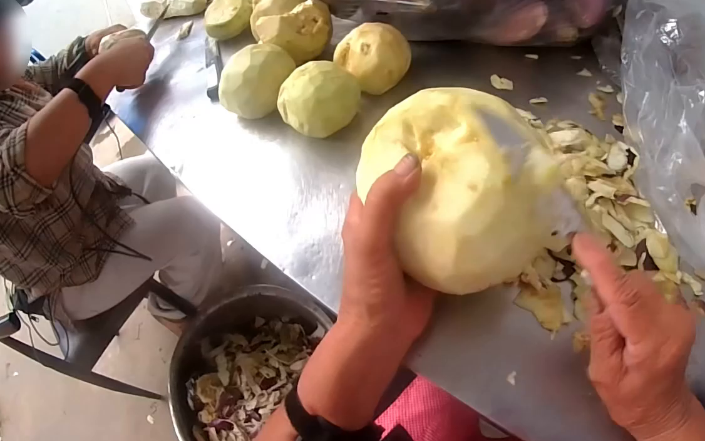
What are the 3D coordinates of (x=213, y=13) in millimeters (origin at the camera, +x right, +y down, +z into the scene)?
(-260, -360, 577)

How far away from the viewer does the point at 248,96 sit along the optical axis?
406 millimetres

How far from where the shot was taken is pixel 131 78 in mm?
534

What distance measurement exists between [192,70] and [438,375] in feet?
1.969

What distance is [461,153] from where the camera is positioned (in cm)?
21.1

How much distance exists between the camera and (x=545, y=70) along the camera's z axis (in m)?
0.439

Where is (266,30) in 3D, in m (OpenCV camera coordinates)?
(-0.123, -0.246, 0.452)

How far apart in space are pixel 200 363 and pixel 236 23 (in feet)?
2.908

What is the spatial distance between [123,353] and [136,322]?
0.133 m

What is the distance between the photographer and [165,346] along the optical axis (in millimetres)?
1226

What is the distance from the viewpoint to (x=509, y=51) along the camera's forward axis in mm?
480

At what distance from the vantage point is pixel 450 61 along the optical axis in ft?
1.603

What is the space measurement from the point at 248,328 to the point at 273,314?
97 mm

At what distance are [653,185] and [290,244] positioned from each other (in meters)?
0.336

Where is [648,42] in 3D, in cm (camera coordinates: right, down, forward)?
(28.3, -19.4, 27.4)

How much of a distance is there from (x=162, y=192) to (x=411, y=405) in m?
0.965

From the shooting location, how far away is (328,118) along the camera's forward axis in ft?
1.240

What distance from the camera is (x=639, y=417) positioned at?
0.163 meters
